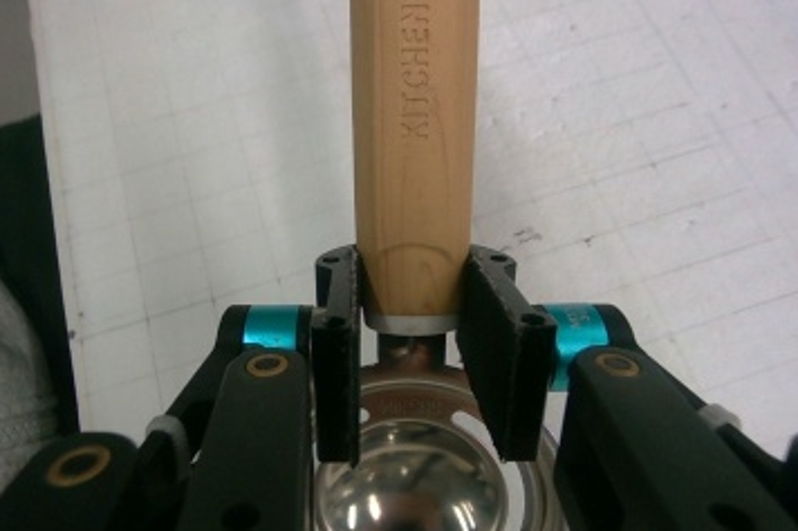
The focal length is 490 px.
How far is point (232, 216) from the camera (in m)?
0.178
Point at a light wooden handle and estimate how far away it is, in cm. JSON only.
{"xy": [411, 34], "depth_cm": 9.2}
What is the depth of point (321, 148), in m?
0.185
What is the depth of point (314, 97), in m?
0.192
